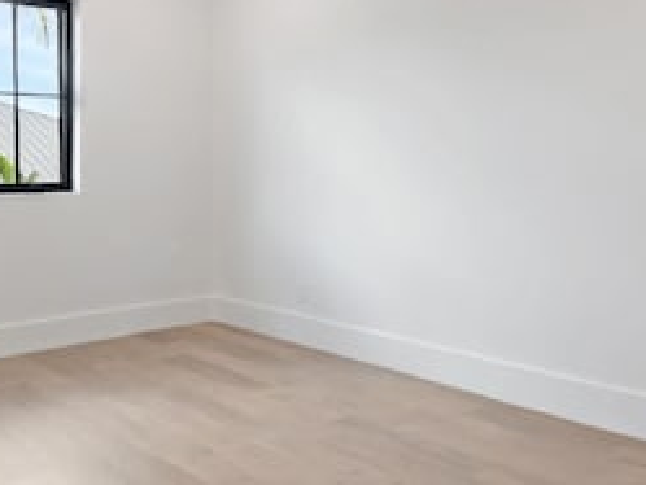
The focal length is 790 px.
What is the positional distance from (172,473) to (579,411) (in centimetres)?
175

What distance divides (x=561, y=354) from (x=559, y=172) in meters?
0.80

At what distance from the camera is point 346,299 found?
4587 millimetres

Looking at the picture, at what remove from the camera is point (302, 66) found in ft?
15.6

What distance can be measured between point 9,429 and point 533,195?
2489 mm

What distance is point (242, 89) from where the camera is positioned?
517 centimetres

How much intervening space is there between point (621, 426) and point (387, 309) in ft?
4.44

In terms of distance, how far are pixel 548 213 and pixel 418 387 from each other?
109 centimetres

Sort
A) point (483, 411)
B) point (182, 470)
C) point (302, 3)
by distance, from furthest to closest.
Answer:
point (302, 3), point (483, 411), point (182, 470)

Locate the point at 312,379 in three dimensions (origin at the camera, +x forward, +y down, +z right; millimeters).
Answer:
(4129, 684, -60)

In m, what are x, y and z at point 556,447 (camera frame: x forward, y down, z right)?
(3.24, 0.79, 0.91)

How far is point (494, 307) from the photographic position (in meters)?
3.83

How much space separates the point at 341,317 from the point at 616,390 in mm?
1656

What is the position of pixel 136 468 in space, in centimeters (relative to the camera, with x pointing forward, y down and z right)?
(298, 82, -69)

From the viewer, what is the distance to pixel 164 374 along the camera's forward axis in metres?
4.21

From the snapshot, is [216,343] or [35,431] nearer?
[35,431]

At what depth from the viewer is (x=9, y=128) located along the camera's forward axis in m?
4.62

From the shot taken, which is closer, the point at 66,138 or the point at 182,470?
the point at 182,470

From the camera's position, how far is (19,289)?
4.58 metres

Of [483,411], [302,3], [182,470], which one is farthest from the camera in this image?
[302,3]

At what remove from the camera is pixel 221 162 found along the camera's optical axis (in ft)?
17.7

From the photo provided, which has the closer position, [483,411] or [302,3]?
[483,411]

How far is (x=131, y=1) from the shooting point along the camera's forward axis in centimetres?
492
